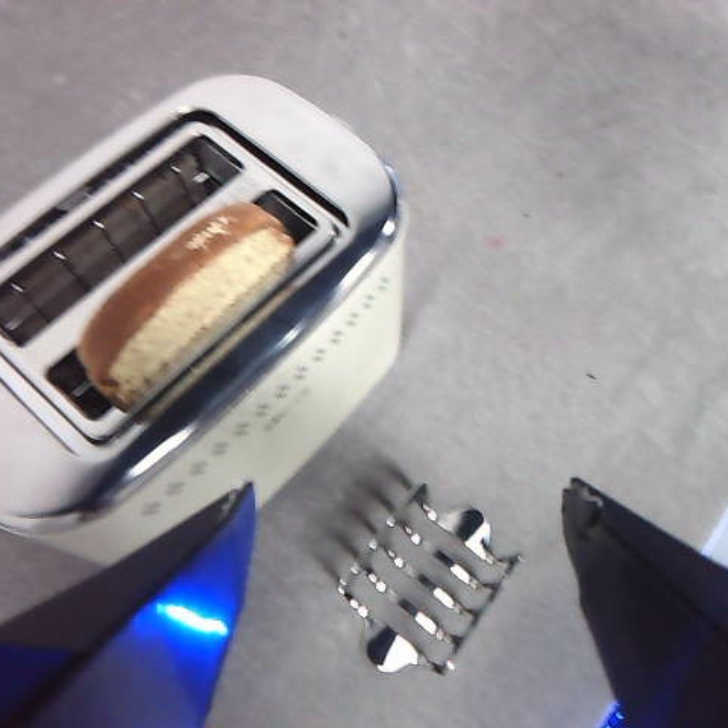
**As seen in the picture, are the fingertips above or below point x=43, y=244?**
below

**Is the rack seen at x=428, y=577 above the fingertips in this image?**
no

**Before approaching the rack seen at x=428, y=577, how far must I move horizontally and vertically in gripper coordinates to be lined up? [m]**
0.012 to the right, 0.217 down

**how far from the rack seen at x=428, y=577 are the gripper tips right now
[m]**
0.339

